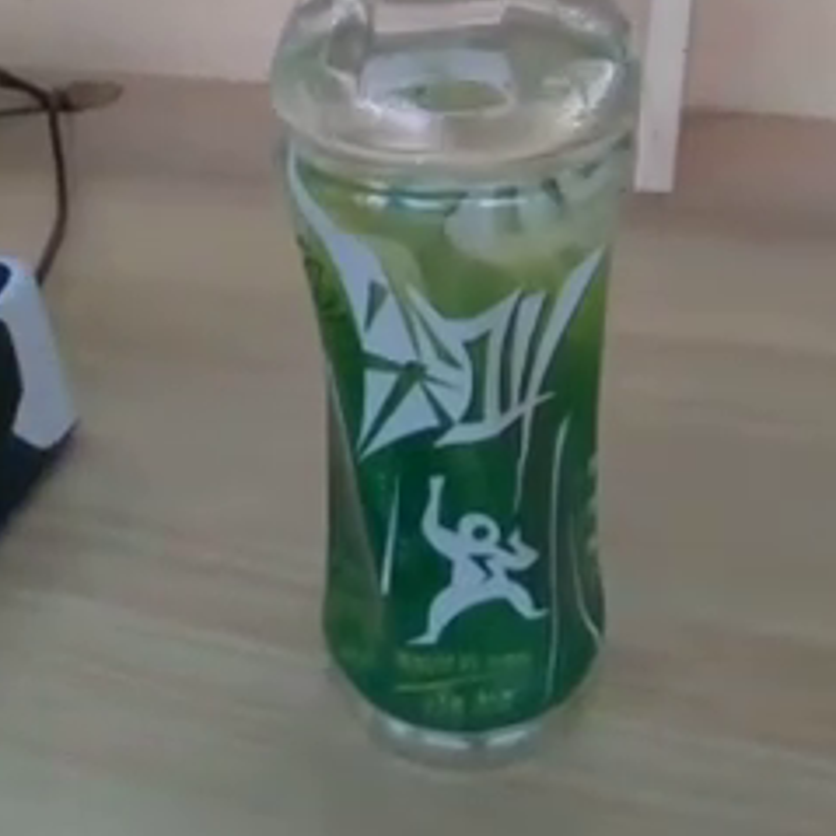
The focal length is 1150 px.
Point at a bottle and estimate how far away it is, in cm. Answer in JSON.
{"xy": [452, 68], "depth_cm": 18.0}
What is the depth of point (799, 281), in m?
0.48
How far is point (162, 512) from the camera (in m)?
0.39
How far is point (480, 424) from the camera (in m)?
0.21
